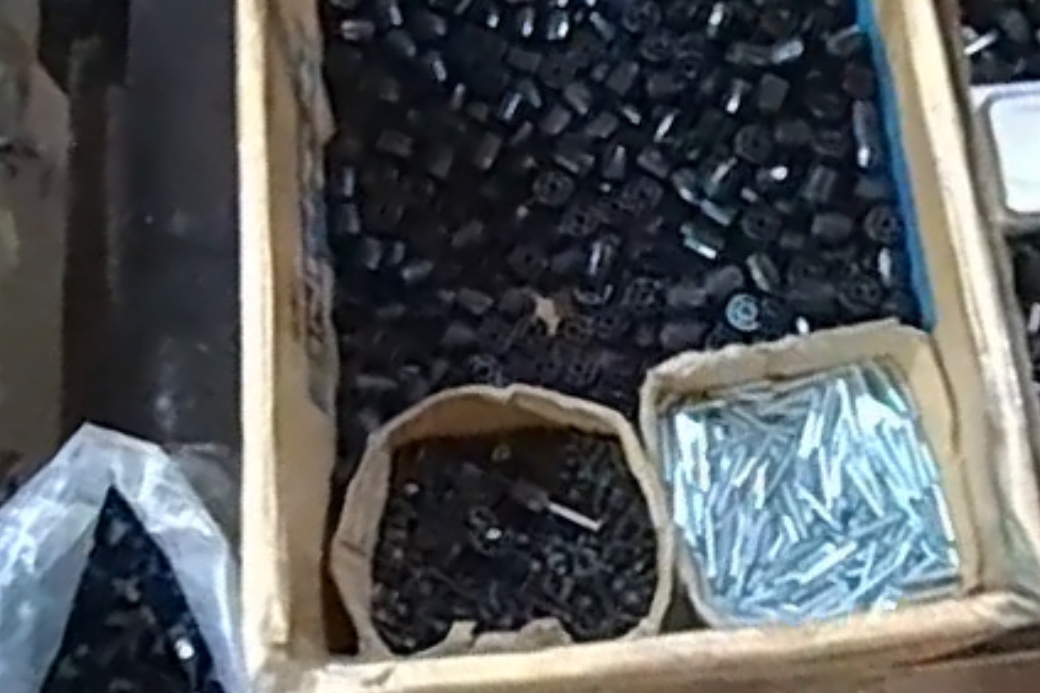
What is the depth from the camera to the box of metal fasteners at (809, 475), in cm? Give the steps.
Edges: (662, 503), (955, 447)
Real size parallel to the image plane ≈ 15.7 cm
Size in pixels = sqrt((955 - 662)^2 + (503 - 447)^2) = 298 px
Focal length ≈ 1400 px
Distance from the camera = focal length * real size / size in pixels = 1400 * 15.7 / 298 = 73.8 cm
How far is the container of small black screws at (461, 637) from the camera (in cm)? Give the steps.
Edges: (328, 545), (675, 543)
Real size parallel to the image plane ≈ 18.1 cm
Size in pixels = sqrt((675 - 328)^2 + (545 - 543)^2) = 347 px
Distance from the camera = focal length * real size / size in pixels = 1400 * 18.1 / 347 = 73.0 cm
